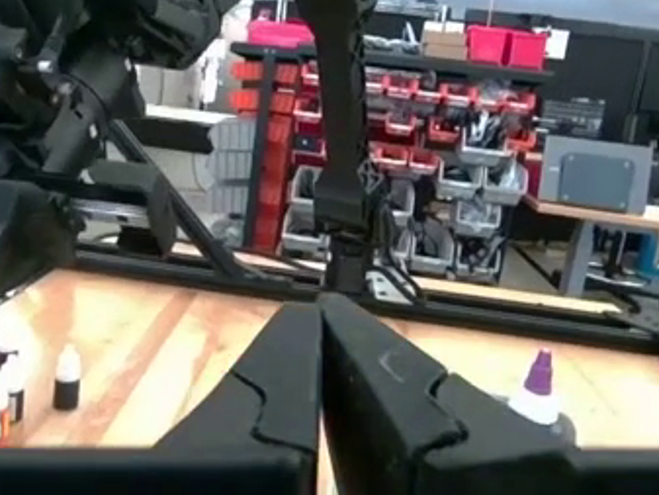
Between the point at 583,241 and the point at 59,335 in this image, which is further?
the point at 583,241

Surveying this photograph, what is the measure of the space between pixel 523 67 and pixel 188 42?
2.003 meters

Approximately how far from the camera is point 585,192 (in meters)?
2.240

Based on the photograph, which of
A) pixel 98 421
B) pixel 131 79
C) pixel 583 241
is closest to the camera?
pixel 131 79

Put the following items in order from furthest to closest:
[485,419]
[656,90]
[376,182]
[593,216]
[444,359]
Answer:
[656,90]
[593,216]
[376,182]
[444,359]
[485,419]

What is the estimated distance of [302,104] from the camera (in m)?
2.373

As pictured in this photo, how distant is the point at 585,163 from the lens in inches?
87.70

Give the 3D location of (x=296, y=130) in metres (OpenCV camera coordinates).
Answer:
(-0.136, -0.457, 2.447)

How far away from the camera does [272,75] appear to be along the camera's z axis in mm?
2508

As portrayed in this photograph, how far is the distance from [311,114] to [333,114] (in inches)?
66.39

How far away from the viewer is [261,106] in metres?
2.566

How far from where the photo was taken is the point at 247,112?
8.734ft

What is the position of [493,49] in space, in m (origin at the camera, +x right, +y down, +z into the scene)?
(0.552, -0.675, 2.197)

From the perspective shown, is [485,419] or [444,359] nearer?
[485,419]

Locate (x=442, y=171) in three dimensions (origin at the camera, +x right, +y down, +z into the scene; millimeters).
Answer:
(392, -272, 2291)

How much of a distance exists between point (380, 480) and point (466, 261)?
233.7 centimetres

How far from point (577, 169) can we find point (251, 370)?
7.644 feet

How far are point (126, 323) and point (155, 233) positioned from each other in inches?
14.02

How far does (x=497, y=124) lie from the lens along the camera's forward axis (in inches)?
87.83

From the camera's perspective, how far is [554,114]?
3.935 meters

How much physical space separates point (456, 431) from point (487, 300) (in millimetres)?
788

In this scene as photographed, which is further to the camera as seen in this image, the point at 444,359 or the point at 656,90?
the point at 656,90

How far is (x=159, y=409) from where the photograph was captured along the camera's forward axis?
48.9 centimetres
